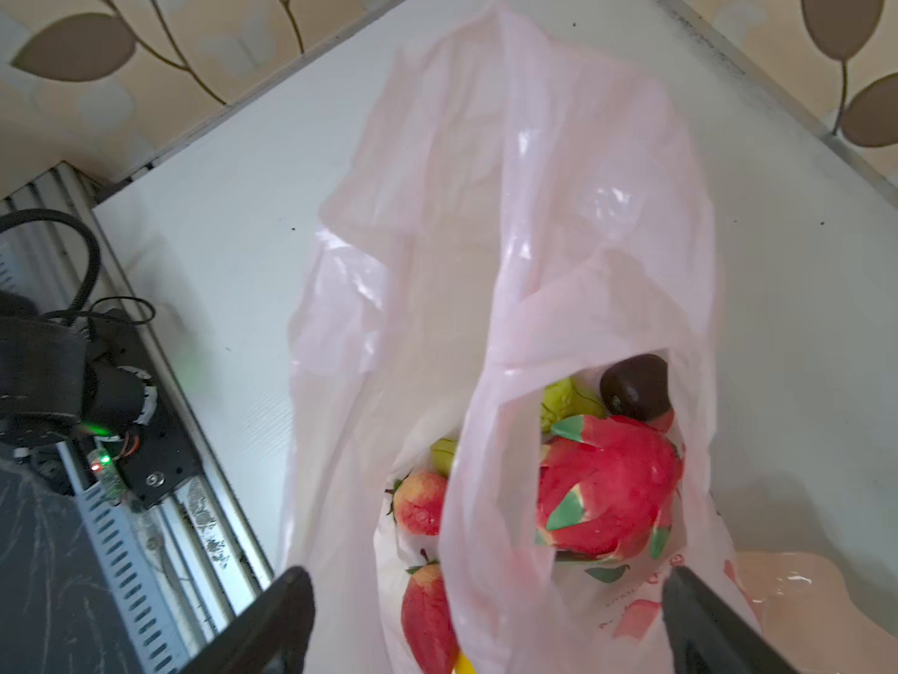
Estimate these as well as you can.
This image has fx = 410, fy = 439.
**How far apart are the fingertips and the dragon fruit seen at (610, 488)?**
209 millimeters

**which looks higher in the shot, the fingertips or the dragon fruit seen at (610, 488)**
the dragon fruit seen at (610, 488)

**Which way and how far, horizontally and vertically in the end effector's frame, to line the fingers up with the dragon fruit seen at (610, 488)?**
89 millimeters right and 111 millimeters down

